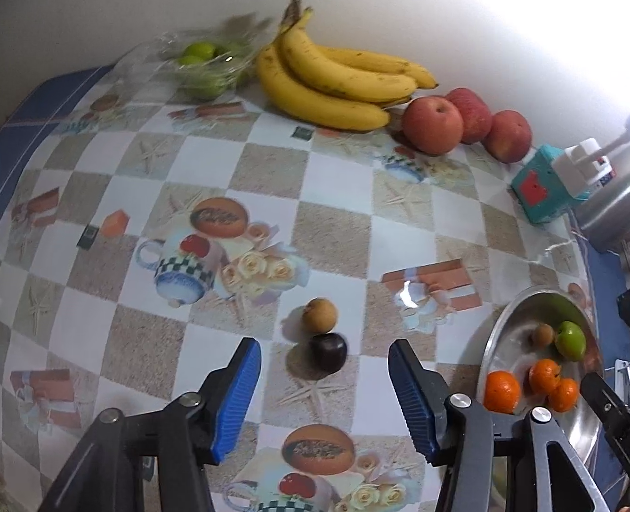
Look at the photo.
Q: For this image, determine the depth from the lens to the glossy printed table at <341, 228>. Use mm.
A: 252 mm
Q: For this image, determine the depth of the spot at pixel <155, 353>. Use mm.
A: 186 mm
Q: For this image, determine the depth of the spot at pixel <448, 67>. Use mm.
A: 324 mm
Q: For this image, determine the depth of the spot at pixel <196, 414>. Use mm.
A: 68 mm
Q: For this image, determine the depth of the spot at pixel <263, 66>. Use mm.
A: 279 mm
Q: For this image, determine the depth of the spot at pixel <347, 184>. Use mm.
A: 273 mm
